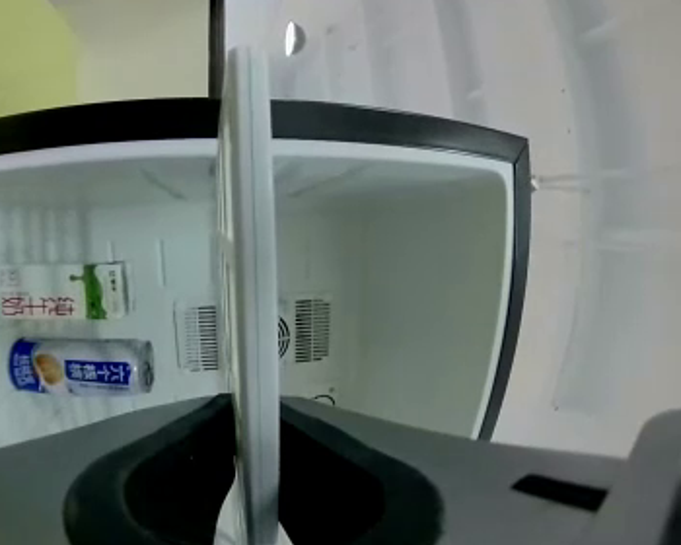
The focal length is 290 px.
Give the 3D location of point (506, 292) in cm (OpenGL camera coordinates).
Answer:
(12.5, -1.6, -22.2)

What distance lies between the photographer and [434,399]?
11.18 inches

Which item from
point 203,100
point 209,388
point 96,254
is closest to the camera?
point 203,100

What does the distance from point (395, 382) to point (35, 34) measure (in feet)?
2.207

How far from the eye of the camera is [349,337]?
1.359 ft

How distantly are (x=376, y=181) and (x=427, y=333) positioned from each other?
0.519 ft

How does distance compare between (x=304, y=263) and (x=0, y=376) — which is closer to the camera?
(x=0, y=376)

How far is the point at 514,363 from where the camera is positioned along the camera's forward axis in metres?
0.257

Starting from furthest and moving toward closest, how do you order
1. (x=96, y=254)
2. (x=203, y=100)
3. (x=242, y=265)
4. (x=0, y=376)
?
(x=96, y=254)
(x=0, y=376)
(x=203, y=100)
(x=242, y=265)

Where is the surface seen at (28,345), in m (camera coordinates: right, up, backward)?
(-0.260, -0.072, -0.158)

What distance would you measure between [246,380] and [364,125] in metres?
0.138

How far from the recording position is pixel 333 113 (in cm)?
14.3

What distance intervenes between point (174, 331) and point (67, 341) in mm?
144

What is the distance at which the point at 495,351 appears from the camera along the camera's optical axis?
229 millimetres

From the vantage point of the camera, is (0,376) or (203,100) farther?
(0,376)

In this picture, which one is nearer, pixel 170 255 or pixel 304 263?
pixel 170 255

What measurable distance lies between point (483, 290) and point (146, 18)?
67.3 centimetres

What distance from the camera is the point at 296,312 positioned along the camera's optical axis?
1.238ft

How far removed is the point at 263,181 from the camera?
0.246ft

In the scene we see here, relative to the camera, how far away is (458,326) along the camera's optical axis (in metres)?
0.260

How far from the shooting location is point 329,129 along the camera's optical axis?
0.471 feet

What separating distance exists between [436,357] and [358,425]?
0.715 feet

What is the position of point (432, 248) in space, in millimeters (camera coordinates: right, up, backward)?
(87, 22, -283)
